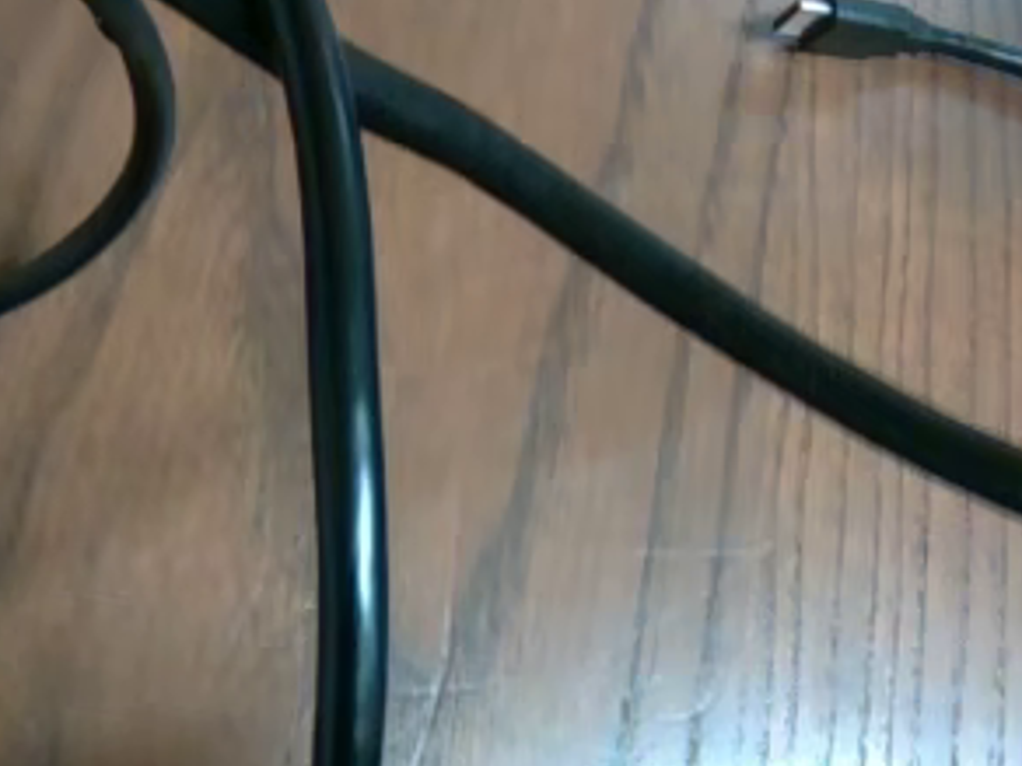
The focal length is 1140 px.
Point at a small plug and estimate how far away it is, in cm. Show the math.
Position in the image: (841, 26)
Edge pixels: (779, 17), (921, 37)
Apparent size = √((921 - 779)² + (37 - 17)²) = 143 px
Real size ≈ 2.8 cm
Depth = focal length × real size / apparent size = 1140 × 2.8 / 143 = 22.3 cm
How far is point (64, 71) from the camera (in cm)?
16.4
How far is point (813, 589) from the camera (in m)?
0.18
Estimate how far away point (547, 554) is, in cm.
17.1
